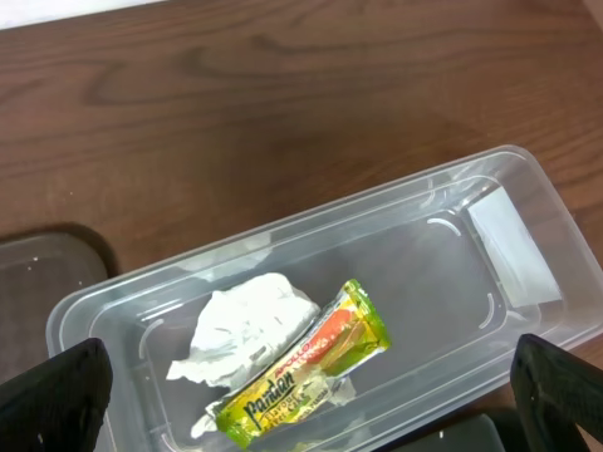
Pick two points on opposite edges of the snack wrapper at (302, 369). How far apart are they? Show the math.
Physical size ≈ 4.2 cm
Edges: (286, 353), (328, 395)
Size in pixels = √((328 - 286)² + (395 - 353)²) = 59 px
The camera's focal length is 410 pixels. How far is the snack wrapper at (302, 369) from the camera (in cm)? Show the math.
Depth = focal length × physical size / size in pixels = 410 × 4.2 / 59 = 29.2 cm
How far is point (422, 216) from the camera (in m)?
0.352
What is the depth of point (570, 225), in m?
0.262
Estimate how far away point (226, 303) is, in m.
0.300
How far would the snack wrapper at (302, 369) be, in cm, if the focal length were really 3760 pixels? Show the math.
Depth = focal length × physical size / size in pixels = 3760 × 4.2 / 59 = 267.7 cm
